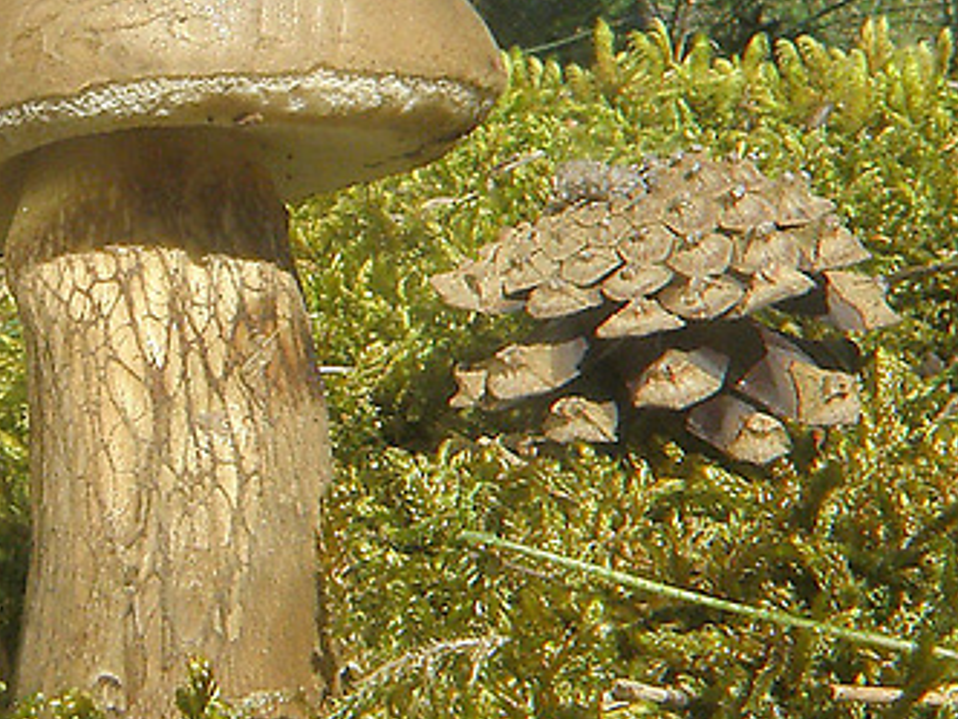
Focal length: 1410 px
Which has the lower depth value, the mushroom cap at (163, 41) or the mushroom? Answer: the mushroom cap
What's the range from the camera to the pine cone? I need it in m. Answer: 0.172 metres
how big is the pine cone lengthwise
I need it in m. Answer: 0.058 metres
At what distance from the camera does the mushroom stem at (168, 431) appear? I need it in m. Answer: 0.162 metres
